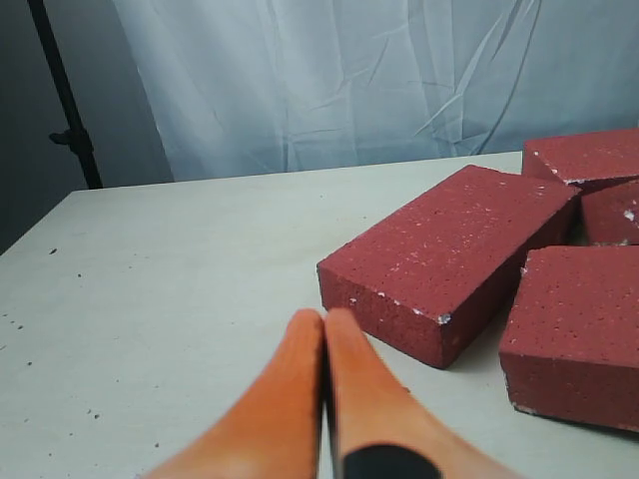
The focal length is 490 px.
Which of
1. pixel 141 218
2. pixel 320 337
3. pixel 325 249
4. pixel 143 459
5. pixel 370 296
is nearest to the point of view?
pixel 320 337

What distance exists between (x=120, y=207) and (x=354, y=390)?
0.645 m

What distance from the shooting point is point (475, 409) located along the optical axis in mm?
323

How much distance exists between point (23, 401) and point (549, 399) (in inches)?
14.69

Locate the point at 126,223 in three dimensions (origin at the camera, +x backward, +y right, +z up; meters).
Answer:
(-0.620, -0.241, -0.007)

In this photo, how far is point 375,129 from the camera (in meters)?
0.724

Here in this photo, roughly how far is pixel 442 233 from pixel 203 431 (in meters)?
0.240

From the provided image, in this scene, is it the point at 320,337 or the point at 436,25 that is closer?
the point at 320,337

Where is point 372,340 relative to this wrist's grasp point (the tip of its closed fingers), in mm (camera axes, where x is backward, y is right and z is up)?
(-269, 42, -66)

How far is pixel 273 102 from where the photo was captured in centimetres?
71.2

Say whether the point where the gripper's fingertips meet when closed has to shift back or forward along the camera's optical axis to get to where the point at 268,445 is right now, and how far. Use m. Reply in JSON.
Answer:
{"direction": "back", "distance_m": 0.055}

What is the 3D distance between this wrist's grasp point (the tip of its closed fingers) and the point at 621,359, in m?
0.228

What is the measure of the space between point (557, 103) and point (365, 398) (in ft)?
2.381

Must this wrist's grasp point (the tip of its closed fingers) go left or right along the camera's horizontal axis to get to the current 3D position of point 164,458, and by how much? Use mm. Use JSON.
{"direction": "left", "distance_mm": 101}

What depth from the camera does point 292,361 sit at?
9.0 centimetres

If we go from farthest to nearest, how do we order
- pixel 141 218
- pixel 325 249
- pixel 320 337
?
1. pixel 141 218
2. pixel 325 249
3. pixel 320 337

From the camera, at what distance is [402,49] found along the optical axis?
67.0 cm

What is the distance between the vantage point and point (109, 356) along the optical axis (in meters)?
0.409

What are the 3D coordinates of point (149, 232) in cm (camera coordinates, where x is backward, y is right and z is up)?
(-59.4, -20.3, -1.8)

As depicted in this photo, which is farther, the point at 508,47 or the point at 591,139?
the point at 508,47

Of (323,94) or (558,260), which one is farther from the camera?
(323,94)

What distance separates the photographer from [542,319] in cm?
30.5

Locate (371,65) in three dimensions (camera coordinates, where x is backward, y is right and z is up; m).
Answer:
(-0.682, 0.075, 0.210)

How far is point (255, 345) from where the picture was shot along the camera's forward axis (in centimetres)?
40.0

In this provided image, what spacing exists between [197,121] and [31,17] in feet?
0.847

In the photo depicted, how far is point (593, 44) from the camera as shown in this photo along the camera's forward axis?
656mm

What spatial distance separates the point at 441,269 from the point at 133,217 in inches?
16.71
